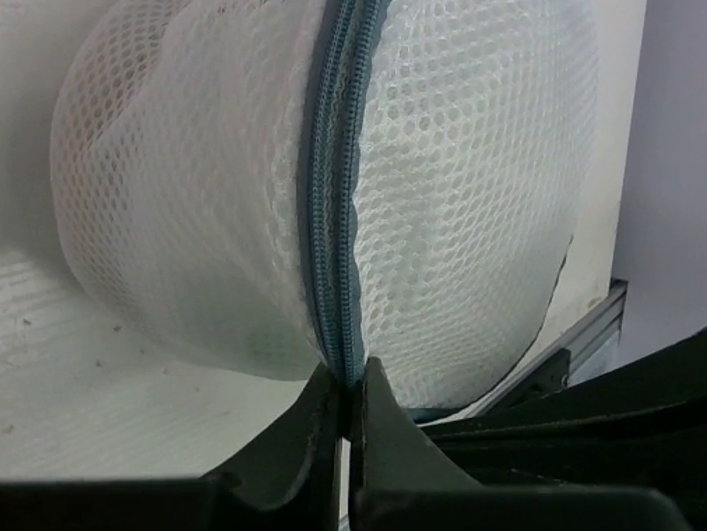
Pixel (558, 137) has a depth from the camera of 0.156 m.
From the camera's viewpoint, the farther of pixel (505, 295) and pixel (657, 337) is pixel (657, 337).
The z-distance from the camera to pixel (189, 397) is 0.255 m.
Measured from the camera, pixel (111, 333) is 0.222 m away.
Pixel (101, 106) lies at roughly 0.158 m from the camera.
